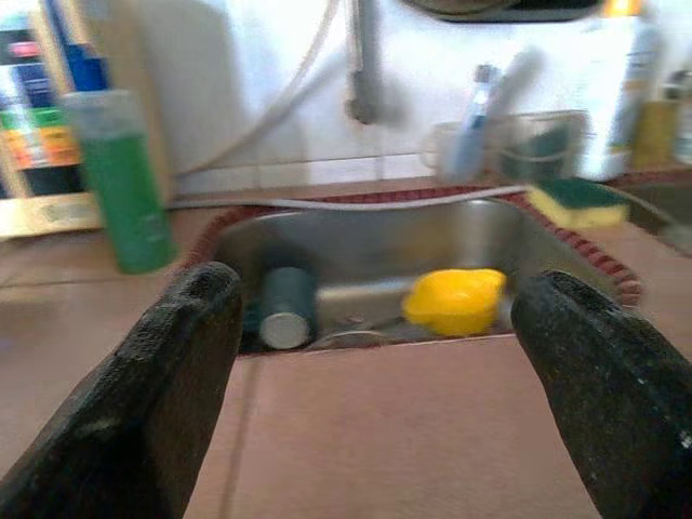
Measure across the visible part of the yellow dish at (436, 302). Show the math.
Actual span ~ 11.5 cm
Endpoints: (403, 302), (497, 302)
Apparent span = 497 - 403 = 94 px
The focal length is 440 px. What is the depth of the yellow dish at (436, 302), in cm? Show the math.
Distance = focal length * actual span / apparent span = 440 * 11.5 / 94 = 53.8 cm
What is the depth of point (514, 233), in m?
0.569
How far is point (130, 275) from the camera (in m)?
0.434
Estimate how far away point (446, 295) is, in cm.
57.0
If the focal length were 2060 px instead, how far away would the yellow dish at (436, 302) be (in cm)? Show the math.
Distance = focal length * actual span / apparent span = 2060 * 11.5 / 94 = 252.0 cm
